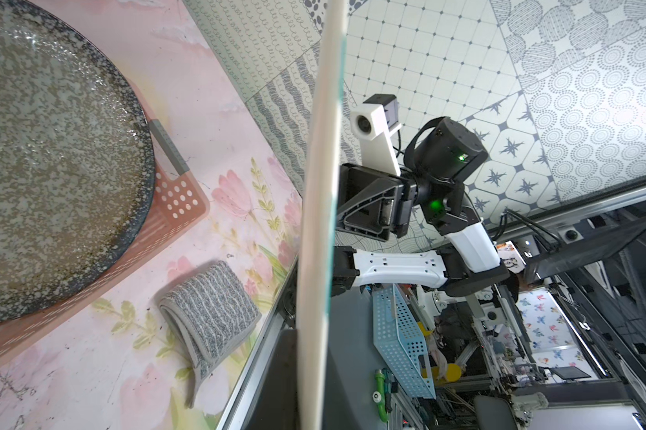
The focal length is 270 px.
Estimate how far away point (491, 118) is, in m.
0.644
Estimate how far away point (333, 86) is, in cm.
5.9
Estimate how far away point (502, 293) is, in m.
0.644
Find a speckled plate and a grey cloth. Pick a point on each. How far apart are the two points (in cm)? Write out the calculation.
Speckled plate: at (43, 157), depth ≈ 26.9 cm
Grey cloth: at (208, 309), depth ≈ 38.0 cm
Offset across the image ≈ 23.0 cm
Depth offset = 38.0 - 26.9 = 11.1 cm
Total distance = √(offset across the image² + depth offset²) = √(23.0² + 11.1²) = 25.5 cm
